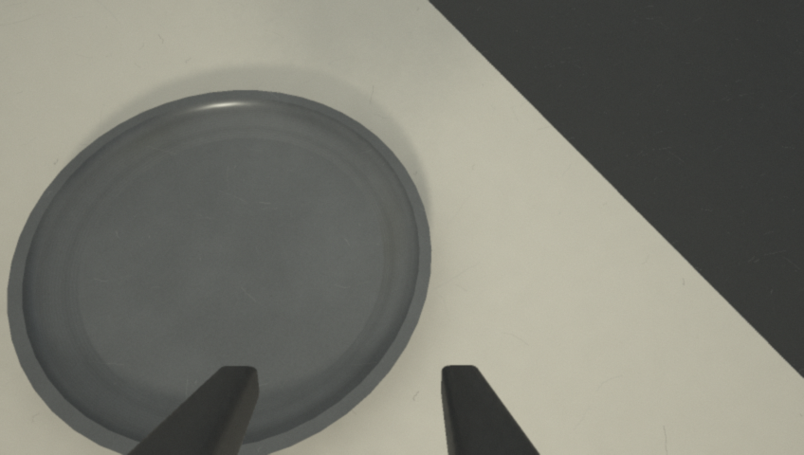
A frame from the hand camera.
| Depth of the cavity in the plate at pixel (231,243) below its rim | 0.01 m |
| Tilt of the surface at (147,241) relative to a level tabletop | 0° |
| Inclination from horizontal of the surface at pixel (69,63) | 0° |
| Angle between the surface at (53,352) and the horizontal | 40° |
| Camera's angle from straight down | 28° |
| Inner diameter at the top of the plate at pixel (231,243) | 0.14 m |
